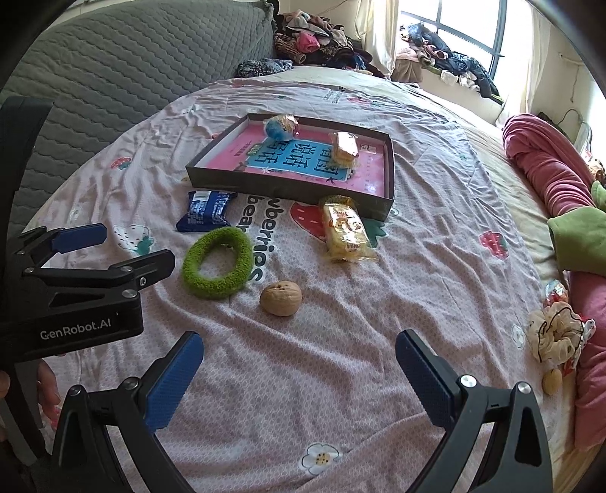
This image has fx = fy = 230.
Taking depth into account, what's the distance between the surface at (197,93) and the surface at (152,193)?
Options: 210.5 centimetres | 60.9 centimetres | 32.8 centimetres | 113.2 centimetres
60.9 centimetres
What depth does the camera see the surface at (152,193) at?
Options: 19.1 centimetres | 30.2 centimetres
30.2 centimetres
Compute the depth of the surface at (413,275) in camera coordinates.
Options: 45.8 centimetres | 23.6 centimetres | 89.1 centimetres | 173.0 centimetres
23.6 centimetres
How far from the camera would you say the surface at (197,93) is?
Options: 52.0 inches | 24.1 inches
24.1 inches
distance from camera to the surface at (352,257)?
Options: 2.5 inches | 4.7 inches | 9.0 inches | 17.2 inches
9.0 inches
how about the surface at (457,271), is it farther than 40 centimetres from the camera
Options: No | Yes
No
